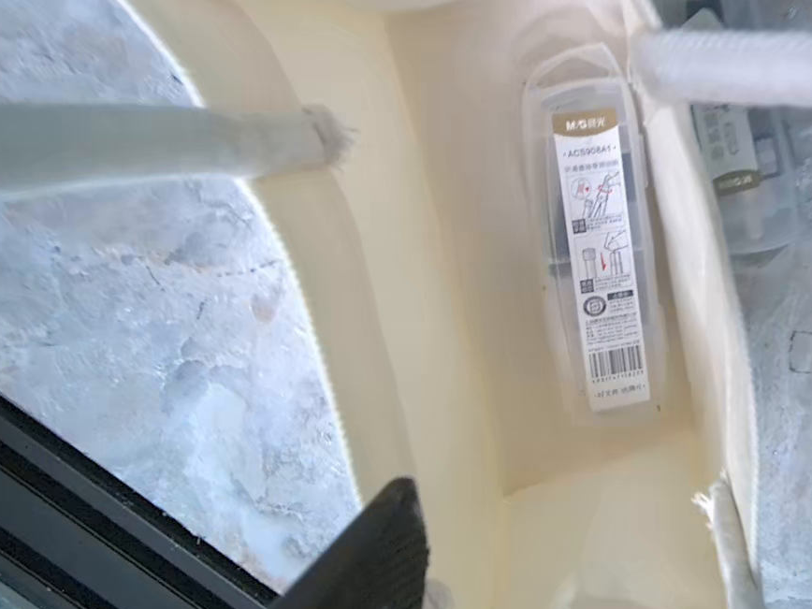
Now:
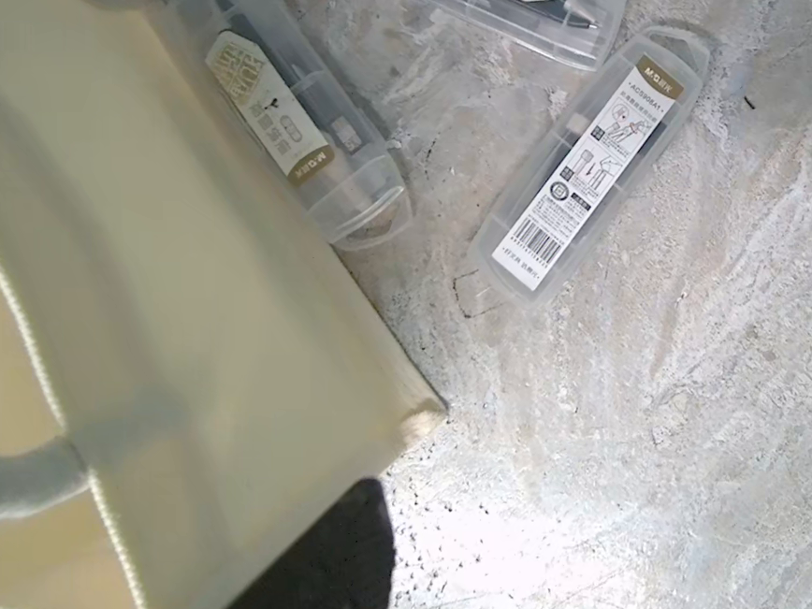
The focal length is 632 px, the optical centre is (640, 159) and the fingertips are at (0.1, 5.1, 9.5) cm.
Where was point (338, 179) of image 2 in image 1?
[751, 204]
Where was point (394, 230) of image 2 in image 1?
[766, 266]
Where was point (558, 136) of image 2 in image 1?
out of view
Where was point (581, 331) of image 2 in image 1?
out of view
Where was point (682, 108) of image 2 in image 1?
out of view
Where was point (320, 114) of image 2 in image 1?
[757, 133]
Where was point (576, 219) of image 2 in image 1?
out of view
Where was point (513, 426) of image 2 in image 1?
[790, 481]
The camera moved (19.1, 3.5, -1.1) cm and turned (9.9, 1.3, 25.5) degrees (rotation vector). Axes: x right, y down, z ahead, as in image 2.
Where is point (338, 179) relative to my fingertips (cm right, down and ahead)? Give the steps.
Same point in image 1: (751, 204)
Lens distortion: small
Corrected for the turn = (751, 204) rotated by (-9.9, -1.3, -25.5) degrees = (772, 261)
Shift in x = 772 - 338 = 434 px
Pixels from centre = 772 - 640 = 132 px
Depth = (focal length * move right - pixels from centre * move ahead) / shift = (632 * 19.1 - 132 * (-1.1)) / 434 = (12071.2 - (-145.2)) / 434 = 12216.4 / 434 = 28.1 cm
Right of the camera = (x - centre x) * depth / focal length = (338 - 640) * 28.1 / 632 = -13.4 cm
Down from the camera = (y - centre y) * depth / focal length = (179 - 159) * 28.1 / 632 = 0.9 cm
Offset = (right, down, depth) - fingertips = (-13.4, 0.9, 28.1) - (0.1, 5.1, 9.5) = (-13.5, -4.2, 18.6) cm
If I closed now, would that point be between the fingertips? no
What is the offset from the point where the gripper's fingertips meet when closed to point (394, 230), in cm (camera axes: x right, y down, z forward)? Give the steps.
Same point in image 1: (766, 266)
Lens distortion: small
Corrected for the turn = (766, 266) rotated by (-9.9, -1.3, -25.5) degrees = (815, 313)
Shift in x = 815 - 394 = 421 px
Pixels from centre = 815 - 640 = 175 px
Depth = (focal length * move right - pixels from centre * move ahead) / shift = (632 * 19.1 - 175 * (-1.1)) / 421 = (12071.2 - (-192.5)) / 421 = 12263.7 / 421 = 29.1 cm
Right of the camera: about -11.4 cm
Down from the camera: about 3.1 cm
Offset = (right, down, depth) - fingertips = (-11.4, 3.1, 29.1) - (0.1, 5.1, 9.5) = (-11.5, -2.0, 19.6) cm
If I closed now, would that point be between the fingertips? no
